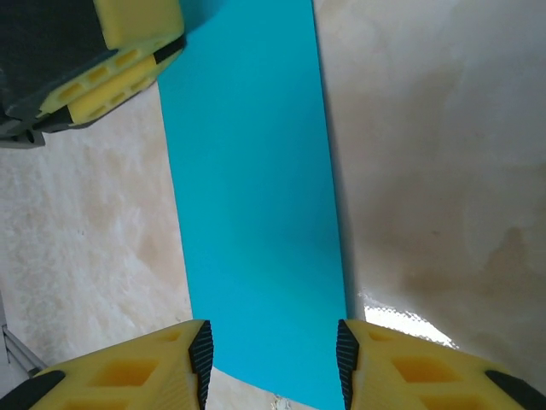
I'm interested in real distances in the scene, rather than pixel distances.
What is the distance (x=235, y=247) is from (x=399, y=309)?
0.075m

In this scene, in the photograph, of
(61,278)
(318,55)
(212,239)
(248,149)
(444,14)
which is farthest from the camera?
(61,278)

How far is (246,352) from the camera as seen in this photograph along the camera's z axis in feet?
0.515

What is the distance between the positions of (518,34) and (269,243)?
0.330ft

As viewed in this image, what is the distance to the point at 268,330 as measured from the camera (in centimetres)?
14.5

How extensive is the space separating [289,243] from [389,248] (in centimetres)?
4.0

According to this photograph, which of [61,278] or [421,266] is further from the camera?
[61,278]

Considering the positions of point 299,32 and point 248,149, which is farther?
point 248,149

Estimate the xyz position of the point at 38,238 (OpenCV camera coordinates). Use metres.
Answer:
(-0.263, 0.034, 0.373)

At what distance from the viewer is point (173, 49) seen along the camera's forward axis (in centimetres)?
15.1

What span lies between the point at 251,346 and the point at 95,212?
171 mm

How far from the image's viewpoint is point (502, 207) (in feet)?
0.275

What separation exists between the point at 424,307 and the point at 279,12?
11.0 centimetres

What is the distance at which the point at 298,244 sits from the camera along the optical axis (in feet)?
0.420

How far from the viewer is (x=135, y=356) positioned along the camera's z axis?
0.228 feet

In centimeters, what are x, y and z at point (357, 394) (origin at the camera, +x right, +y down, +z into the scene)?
(1.9, 4.3, 7.7)

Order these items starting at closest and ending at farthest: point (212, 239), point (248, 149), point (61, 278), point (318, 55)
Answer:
point (318, 55)
point (248, 149)
point (212, 239)
point (61, 278)

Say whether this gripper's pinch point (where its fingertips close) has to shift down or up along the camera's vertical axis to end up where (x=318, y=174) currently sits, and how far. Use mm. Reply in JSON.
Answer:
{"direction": "up", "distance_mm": 47}

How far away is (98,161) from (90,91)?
0.106m

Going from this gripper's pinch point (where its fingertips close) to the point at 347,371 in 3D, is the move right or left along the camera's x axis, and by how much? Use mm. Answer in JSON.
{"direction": "right", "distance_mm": 18}

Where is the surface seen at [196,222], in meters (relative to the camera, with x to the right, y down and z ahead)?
(-0.038, 0.007, 0.169)

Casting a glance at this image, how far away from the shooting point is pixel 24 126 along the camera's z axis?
122 mm

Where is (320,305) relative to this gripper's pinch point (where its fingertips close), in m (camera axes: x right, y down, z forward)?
(0.017, 0.001, 0.032)

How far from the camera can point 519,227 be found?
0.269 feet

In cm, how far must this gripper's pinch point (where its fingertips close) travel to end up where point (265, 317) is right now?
5.4

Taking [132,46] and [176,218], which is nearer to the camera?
[132,46]

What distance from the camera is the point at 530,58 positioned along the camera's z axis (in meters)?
0.076
